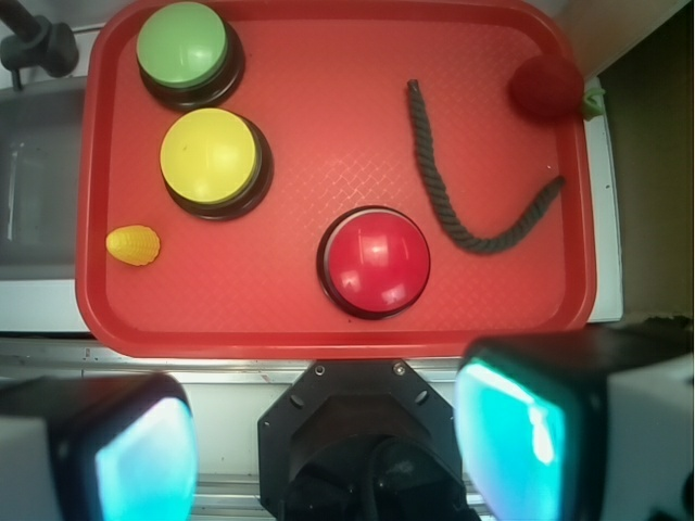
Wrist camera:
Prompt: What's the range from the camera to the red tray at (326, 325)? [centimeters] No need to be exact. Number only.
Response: 28

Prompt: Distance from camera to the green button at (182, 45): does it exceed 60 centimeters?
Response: No.

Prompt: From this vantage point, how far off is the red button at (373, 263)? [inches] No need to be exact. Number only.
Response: 10

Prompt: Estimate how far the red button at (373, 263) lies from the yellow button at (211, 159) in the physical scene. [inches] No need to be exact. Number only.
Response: 5

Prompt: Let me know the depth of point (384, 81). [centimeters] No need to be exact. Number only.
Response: 29

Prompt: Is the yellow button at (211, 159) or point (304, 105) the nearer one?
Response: yellow button at (211, 159)

